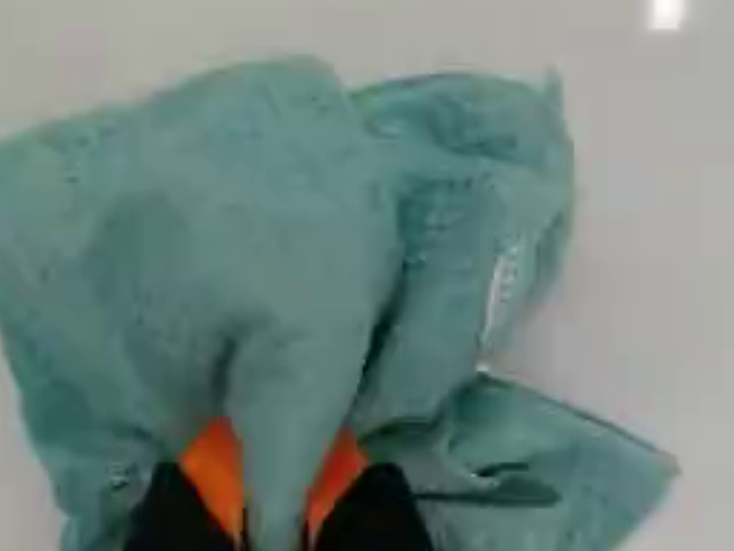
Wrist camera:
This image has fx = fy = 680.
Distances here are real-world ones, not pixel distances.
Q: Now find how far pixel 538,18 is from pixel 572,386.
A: My estimate is 12.3 centimeters.
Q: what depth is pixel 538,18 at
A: Depth: 24.6 centimeters.
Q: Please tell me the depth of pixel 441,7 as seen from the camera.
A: Roughly 24.2 centimeters from the viewpoint.
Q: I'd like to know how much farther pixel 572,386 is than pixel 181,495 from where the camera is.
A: 9.4 centimeters farther.
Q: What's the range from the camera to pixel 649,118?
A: About 24.3 centimeters.
